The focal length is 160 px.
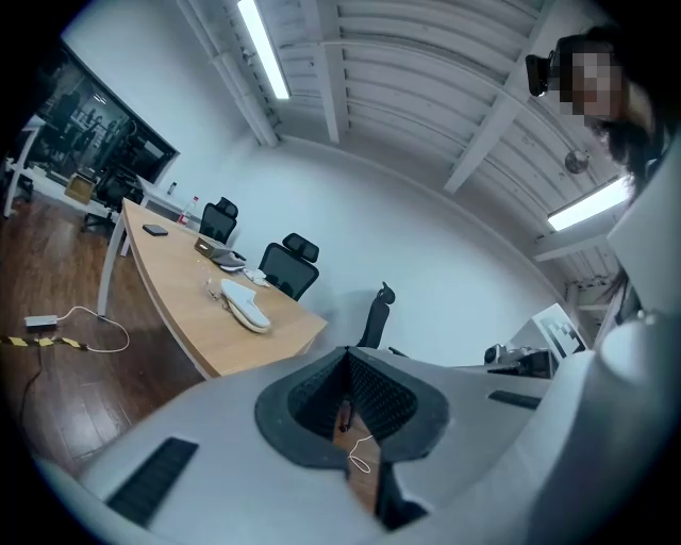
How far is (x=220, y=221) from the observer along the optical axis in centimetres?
168.8

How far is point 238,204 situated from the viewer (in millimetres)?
2129

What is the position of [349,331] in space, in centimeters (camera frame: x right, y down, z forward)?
(7.7, 68.2, 173.0)

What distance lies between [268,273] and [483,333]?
2592mm

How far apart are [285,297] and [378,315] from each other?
870mm

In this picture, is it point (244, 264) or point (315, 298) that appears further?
point (315, 298)

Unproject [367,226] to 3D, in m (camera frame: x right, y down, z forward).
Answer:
(0.303, -0.542, 1.897)

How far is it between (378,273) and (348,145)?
6.214 ft

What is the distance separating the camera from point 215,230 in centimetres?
165.1

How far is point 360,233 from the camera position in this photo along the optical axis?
1.892 m

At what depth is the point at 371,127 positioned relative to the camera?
1.805 meters

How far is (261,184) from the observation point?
2151 millimetres

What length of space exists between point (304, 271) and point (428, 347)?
1.627 meters

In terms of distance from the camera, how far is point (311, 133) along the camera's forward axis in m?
2.109

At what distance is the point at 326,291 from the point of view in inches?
71.44

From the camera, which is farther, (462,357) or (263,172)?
(263,172)

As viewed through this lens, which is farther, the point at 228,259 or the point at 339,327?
the point at 339,327
